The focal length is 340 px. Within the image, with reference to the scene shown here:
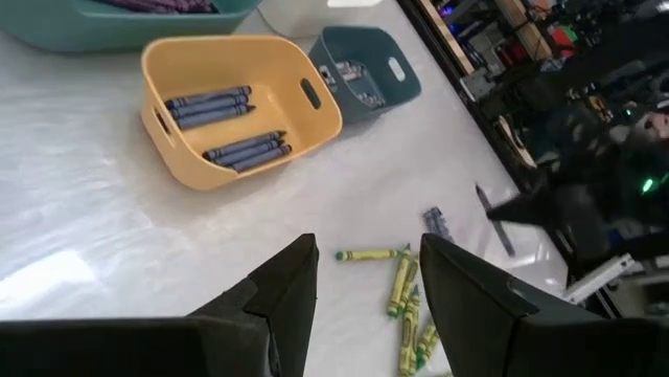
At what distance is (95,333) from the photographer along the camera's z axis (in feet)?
0.117

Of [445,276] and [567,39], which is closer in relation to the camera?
[445,276]

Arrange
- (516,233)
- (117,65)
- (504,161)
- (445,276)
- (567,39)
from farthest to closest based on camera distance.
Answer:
(567,39), (504,161), (516,233), (117,65), (445,276)

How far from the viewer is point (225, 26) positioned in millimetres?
297

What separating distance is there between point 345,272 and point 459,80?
52.8cm

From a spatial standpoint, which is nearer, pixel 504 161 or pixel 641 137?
pixel 641 137

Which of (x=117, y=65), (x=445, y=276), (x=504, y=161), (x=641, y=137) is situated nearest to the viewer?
(x=445, y=276)

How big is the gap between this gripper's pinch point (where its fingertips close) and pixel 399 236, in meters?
0.304

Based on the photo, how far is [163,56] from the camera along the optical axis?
23.6 cm

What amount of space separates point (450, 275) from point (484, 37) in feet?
10.176

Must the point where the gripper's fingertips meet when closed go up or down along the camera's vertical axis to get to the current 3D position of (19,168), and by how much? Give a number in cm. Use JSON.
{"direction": "up", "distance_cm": 3.3}

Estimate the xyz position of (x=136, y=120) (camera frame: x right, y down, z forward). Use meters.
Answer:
(-0.153, -0.054, 0.256)

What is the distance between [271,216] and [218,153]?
6.9 cm

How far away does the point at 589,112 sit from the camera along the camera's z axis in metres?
0.305

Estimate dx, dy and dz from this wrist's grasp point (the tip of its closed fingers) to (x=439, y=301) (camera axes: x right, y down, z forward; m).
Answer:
(0.017, 0.010, -0.020)

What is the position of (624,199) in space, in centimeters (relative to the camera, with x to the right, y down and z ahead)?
(25.1, 0.7, 29.3)

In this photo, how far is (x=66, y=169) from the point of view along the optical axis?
0.702 ft

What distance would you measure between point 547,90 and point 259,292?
2.180 ft

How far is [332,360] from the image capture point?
0.280 m

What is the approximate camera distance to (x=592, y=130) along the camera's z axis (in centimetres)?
30.2

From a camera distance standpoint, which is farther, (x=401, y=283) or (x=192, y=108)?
(x=401, y=283)

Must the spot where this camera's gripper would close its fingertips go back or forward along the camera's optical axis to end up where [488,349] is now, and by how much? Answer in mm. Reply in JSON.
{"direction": "back", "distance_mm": 43}

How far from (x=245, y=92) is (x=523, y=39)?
1.972 metres

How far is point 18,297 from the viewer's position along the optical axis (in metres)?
0.176

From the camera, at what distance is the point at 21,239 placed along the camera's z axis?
186 mm

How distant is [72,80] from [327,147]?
0.760 ft

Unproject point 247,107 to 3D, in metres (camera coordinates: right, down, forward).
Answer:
(-0.085, -0.080, 0.320)
